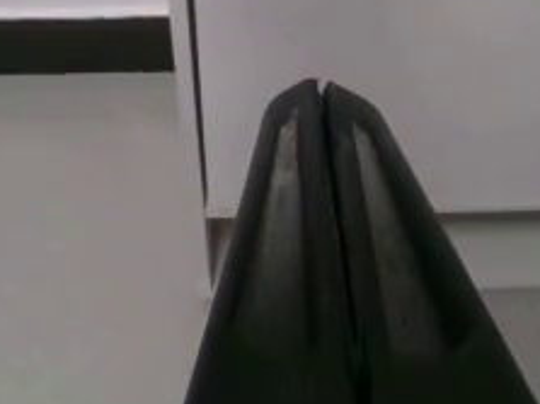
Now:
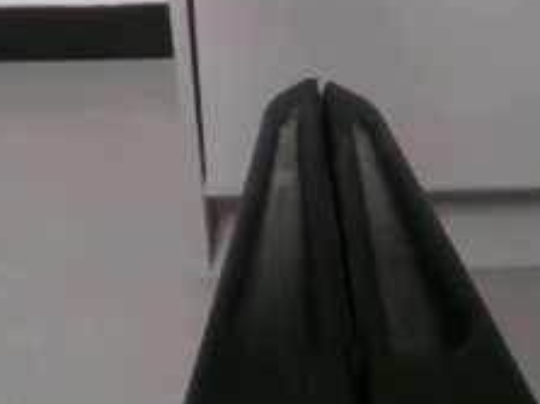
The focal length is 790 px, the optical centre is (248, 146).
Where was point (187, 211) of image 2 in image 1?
[187, 230]
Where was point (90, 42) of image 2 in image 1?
[90, 55]
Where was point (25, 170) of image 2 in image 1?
[23, 186]
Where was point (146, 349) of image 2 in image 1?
[146, 370]
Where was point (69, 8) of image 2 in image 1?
[68, 21]
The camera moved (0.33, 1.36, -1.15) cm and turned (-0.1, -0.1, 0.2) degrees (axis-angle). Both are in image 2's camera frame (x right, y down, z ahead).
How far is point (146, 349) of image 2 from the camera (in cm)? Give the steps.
Match in image 1: (146, 370)
Lens distortion: small
Corrected for the turn = (146, 370) rotated by (0.1, 0.1, -0.2) degrees = (148, 369)
Shift in y = 369 − 349 = 20 px
Pixels from centre = 369 − 146 = 223 px
Depth = (focal length × move down − pixels from centre × move ahead) / shift = (790 × 1.36 − 223 × (-1.15)) / 20 = (1074.4 − (-256.45)) / 20 = 1330.85 / 20 = 66.5 cm
